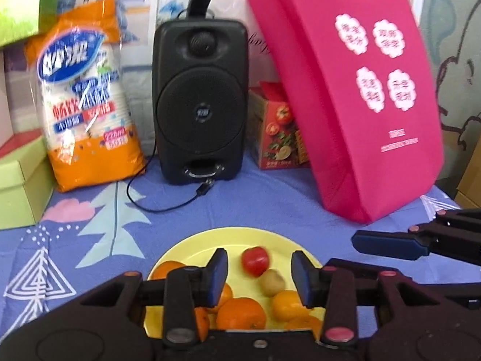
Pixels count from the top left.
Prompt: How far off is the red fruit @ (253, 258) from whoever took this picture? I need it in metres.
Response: 0.257 metres

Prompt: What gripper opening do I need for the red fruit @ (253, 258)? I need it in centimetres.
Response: 2.7 centimetres

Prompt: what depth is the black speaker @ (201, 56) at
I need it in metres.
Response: 0.297 metres

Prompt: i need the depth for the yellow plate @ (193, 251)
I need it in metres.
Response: 0.279 metres

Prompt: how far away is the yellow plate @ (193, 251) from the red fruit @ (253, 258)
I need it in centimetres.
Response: 6.8 centimetres

